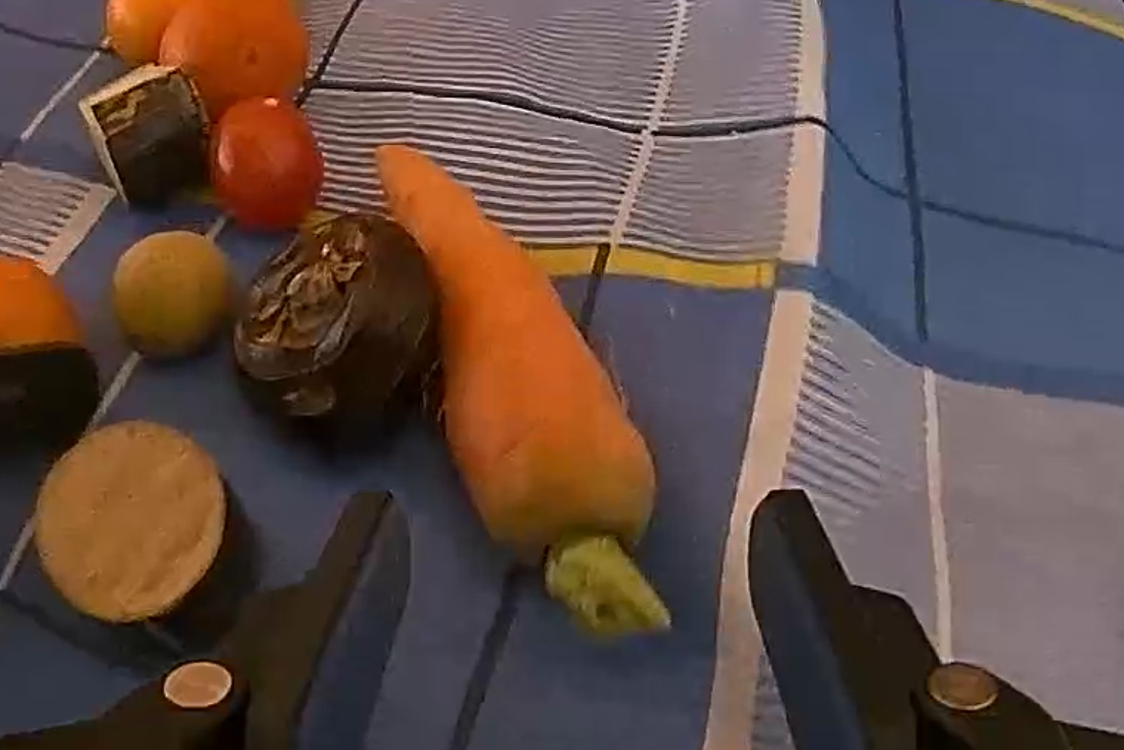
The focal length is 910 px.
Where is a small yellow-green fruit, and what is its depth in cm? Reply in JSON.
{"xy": [172, 286], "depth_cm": 17.2}
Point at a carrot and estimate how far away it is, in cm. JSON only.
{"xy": [550, 453], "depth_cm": 14.1}
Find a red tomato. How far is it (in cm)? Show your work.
Location: (263, 147)
Endpoints: (267, 99), (267, 230)
Size in pixels = 230 - 99 = 131 px
True size ~ 3.0 cm
Distance = focal length * true size / size in pixels = 910 * 3.0 / 131 = 20.8 cm
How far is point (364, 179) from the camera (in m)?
0.22
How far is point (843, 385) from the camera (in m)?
0.17
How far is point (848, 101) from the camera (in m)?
0.23
